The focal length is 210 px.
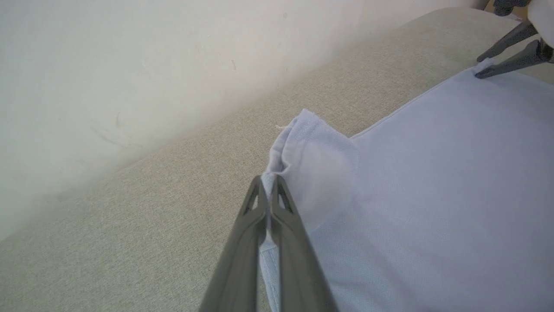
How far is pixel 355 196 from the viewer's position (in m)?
0.211

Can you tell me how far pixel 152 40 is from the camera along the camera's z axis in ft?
1.029

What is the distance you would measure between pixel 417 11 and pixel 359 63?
1.480ft

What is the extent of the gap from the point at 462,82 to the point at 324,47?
0.305 m

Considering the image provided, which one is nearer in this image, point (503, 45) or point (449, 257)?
point (449, 257)

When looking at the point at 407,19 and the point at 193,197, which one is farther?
the point at 407,19

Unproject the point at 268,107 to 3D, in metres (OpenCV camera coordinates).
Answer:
(-0.013, -0.089, 0.324)

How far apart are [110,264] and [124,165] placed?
0.284 metres

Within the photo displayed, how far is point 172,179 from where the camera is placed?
258mm

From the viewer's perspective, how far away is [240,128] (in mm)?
301

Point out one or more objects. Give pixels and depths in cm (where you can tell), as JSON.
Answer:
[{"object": "pale wall", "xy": [130, 65], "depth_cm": 32.0}, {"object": "pinched sleeve cloth", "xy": [311, 156]}]

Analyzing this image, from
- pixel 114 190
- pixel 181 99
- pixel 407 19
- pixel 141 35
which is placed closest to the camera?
pixel 114 190

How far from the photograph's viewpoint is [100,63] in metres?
0.297

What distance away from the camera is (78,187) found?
1.313ft

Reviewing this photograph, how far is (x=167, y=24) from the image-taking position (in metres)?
0.310

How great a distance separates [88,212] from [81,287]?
0.296ft

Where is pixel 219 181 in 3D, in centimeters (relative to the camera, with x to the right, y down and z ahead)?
(-6.6, 1.9, 24.2)

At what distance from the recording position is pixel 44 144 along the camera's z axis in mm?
322
